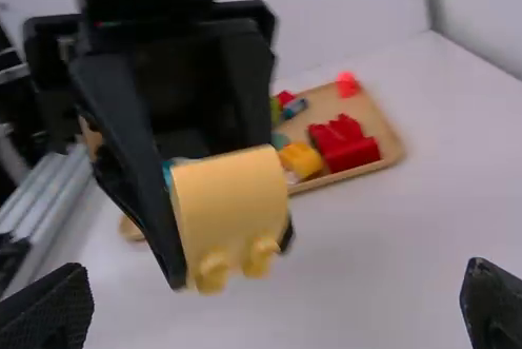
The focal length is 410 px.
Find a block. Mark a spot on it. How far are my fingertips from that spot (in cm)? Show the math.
Where the fingertips would meet: pixel (274, 284), depth: about 9.5 cm
Block: pixel (231, 206), depth: about 12.0 cm
Forward = object depth - fingertip depth = 12.0 - 9.5 = 2.5 cm
Right of the fingertips: about -1.3 cm
Down from the fingertips: about -1.3 cm
Total distance = sqrt(forward^2 + right^2 + down^2) = sqrt(2.5^2 + (-1.3)^2 + (-1.3)^2) = 3.1 cm
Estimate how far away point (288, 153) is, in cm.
51.5
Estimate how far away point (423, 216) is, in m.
0.407
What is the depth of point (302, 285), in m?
0.381
